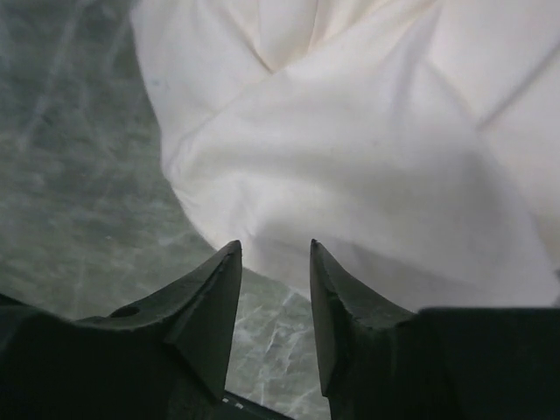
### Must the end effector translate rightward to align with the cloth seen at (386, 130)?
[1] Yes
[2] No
1

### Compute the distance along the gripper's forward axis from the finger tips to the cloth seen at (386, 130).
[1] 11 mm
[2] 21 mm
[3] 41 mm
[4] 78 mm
3

